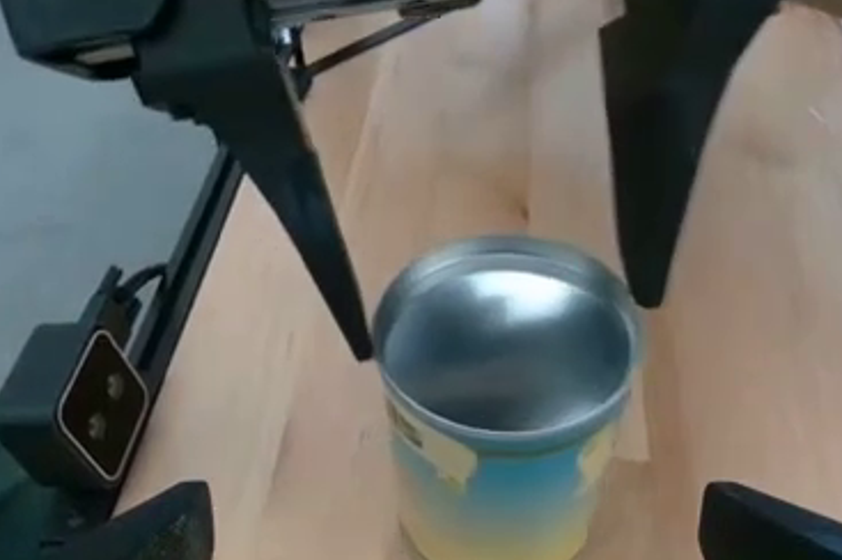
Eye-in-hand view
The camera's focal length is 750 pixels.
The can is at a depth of 17 cm.
